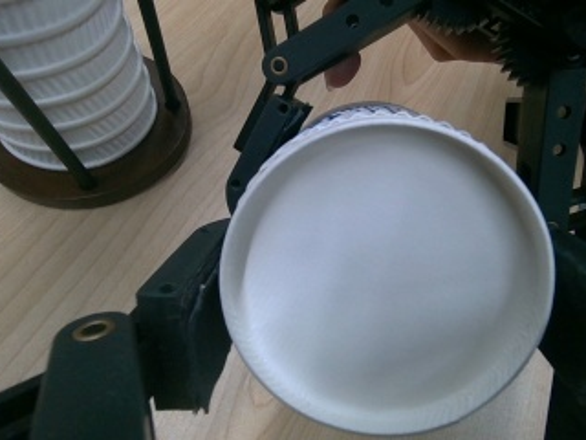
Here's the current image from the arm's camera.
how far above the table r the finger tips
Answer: ~9.2 centimetres
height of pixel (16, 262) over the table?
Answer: ~0.0 centimetres
